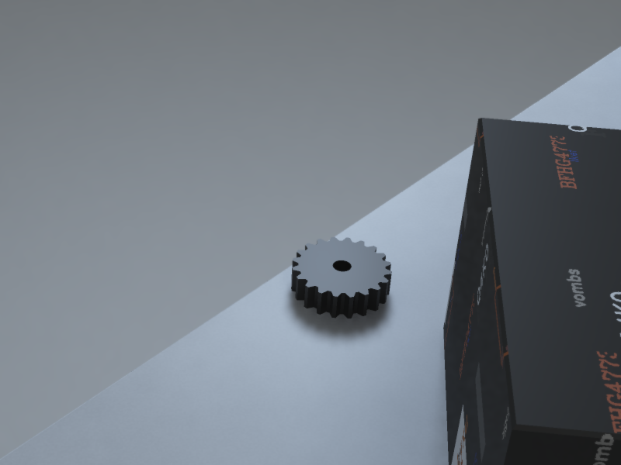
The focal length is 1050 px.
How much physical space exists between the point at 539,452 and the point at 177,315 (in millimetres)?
1471

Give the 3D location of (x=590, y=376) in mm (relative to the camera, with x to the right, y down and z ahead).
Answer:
(56, 29, 209)

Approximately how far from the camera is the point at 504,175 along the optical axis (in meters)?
0.27

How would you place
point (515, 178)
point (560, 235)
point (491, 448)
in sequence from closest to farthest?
point (491, 448) < point (560, 235) < point (515, 178)

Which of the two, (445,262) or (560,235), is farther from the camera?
(445,262)

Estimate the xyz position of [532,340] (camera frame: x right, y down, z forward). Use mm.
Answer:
(46, 22, 217)

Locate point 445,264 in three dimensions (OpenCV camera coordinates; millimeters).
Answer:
(47, 11, 370)

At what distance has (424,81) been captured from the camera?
2.36m

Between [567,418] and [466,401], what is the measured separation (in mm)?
67

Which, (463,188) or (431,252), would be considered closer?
(431,252)

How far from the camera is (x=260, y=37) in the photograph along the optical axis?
2.50m

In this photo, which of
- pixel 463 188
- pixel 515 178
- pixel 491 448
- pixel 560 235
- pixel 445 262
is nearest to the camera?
pixel 491 448

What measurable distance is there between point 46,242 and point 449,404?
61.43 inches

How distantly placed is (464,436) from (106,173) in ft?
5.80

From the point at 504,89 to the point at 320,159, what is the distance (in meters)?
0.54

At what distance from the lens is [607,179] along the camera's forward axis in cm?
27.1

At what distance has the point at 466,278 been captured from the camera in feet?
0.95

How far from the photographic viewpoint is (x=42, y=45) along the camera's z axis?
2404mm

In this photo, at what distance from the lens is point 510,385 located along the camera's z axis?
20.6 centimetres

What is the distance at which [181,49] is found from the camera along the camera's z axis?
2424 mm

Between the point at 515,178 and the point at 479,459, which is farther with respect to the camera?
the point at 515,178

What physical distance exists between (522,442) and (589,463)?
0.046ft

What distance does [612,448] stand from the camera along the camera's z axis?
0.20 metres
